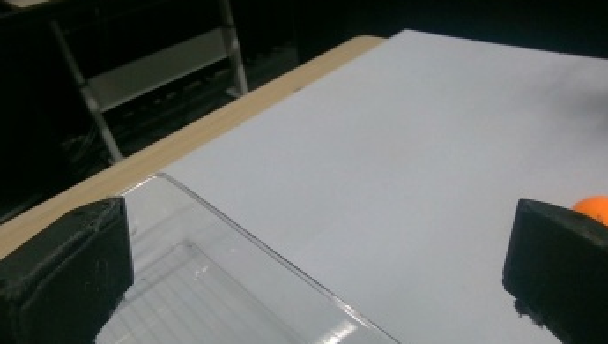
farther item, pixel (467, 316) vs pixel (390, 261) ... pixel (390, 261)
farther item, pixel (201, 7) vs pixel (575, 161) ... pixel (201, 7)
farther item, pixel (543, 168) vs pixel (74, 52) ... pixel (74, 52)
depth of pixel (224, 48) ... 2067 millimetres
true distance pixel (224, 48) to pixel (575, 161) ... 1933 millimetres
